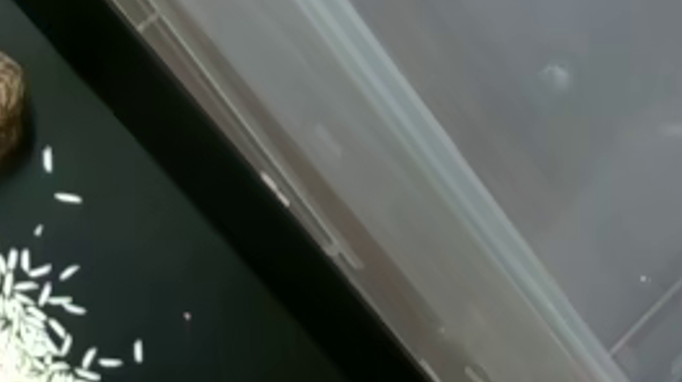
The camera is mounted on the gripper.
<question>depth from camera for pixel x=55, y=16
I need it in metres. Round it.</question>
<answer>0.22 metres</answer>
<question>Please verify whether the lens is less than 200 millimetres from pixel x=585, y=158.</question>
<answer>No</answer>
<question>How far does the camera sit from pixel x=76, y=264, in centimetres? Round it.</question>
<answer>23 centimetres</answer>
